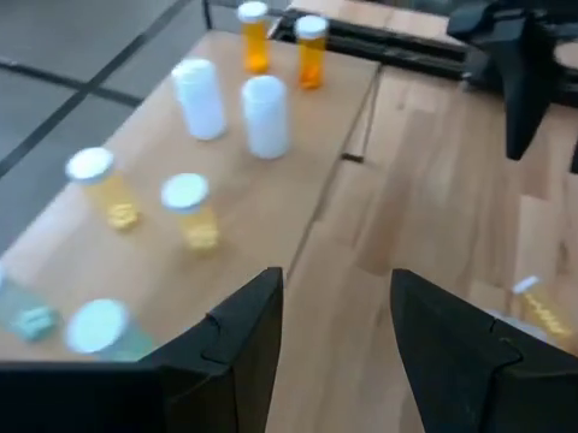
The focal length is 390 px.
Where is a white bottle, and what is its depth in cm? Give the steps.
Location: (194, 73)
Edge pixels: (190, 59), (208, 139)
Size in pixels = sqrt((208 - 190)**2 + (139 - 59)**2) = 82 px
Actual size ~ 6.7 cm
Distance from the camera = focal length * actual size / size in pixels = 390 * 6.7 / 82 = 31.9 cm
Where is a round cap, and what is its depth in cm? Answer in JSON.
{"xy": [98, 324], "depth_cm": 18.4}
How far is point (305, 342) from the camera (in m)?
0.391
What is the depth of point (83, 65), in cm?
201.0
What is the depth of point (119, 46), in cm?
210.8
